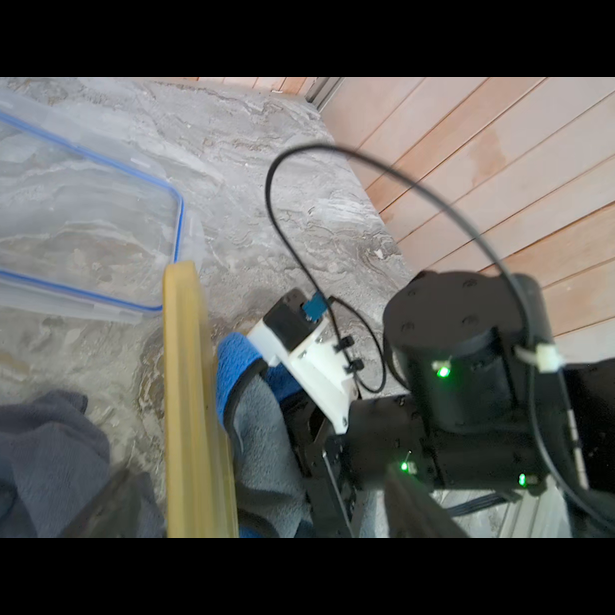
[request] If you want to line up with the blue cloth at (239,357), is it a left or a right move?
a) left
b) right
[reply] a
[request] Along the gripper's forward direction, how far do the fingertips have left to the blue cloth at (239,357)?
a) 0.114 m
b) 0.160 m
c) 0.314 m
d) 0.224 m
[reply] a
